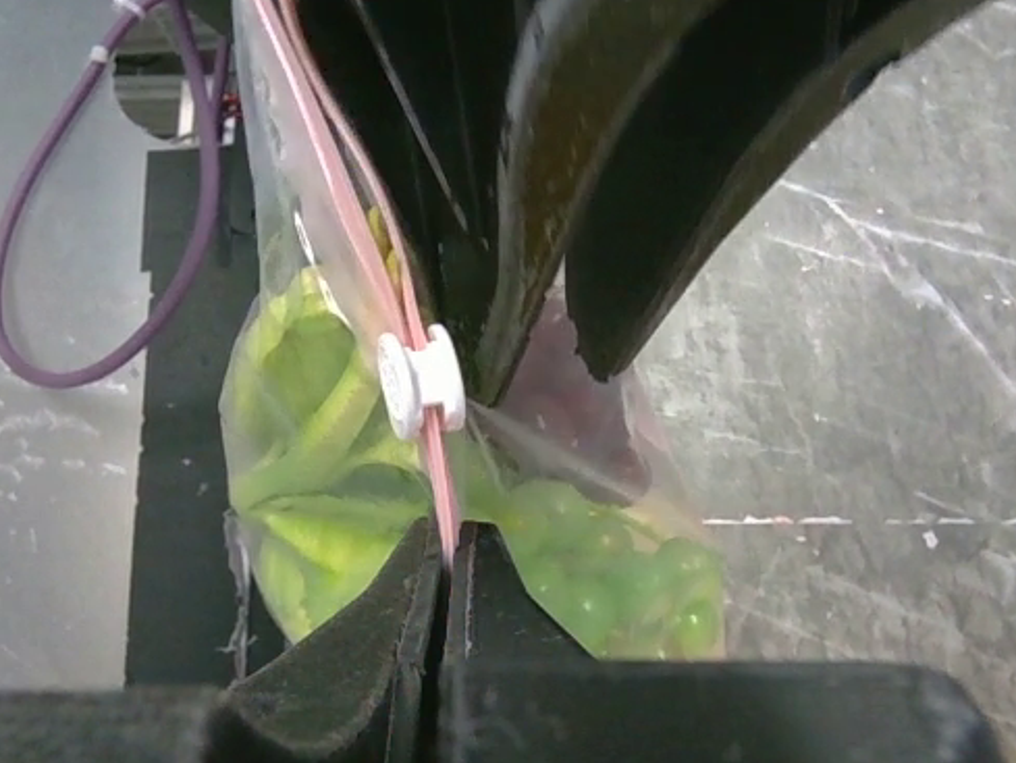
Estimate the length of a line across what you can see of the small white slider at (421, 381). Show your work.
Physical size ≈ 1.2 cm
Opposite edges: (383, 389), (461, 373)
Apparent size = sqrt((461 - 383)^2 + (389 - 373)^2) = 80 px
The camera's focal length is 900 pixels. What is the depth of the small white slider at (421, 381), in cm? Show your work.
Depth = focal length * physical size / apparent size = 900 * 1.2 / 80 = 13.5 cm
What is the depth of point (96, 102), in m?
0.465
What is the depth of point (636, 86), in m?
0.112
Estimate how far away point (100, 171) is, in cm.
45.8
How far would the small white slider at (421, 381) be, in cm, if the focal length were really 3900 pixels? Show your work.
Depth = focal length * physical size / apparent size = 3900 * 1.2 / 80 = 58.5 cm
